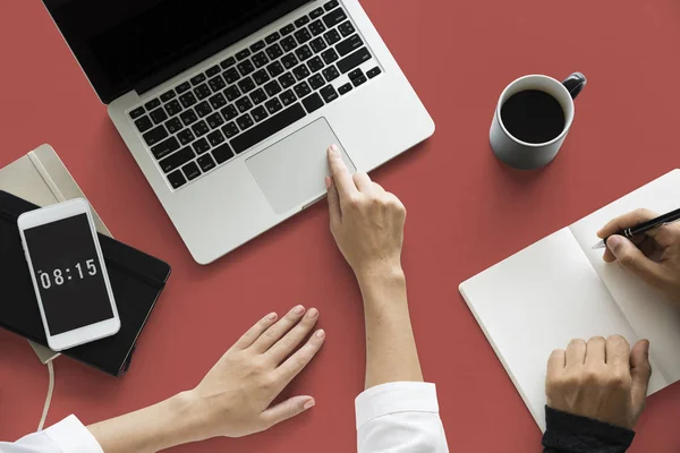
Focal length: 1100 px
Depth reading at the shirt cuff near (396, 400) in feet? 3.9
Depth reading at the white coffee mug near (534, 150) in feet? 4.0
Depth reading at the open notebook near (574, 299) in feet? 4.1
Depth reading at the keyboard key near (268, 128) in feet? 4.1
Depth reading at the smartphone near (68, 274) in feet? 4.0
